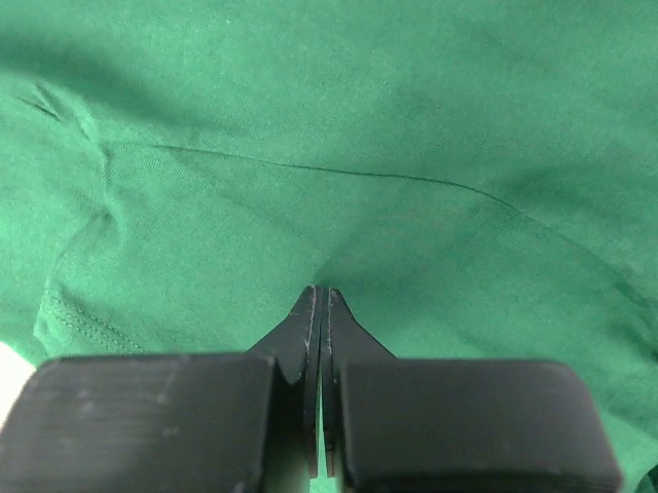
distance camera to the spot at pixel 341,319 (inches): 4
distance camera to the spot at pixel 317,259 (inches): 6
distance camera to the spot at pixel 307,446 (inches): 3
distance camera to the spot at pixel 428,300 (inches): 6
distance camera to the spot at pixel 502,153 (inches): 5
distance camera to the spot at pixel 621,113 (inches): 5
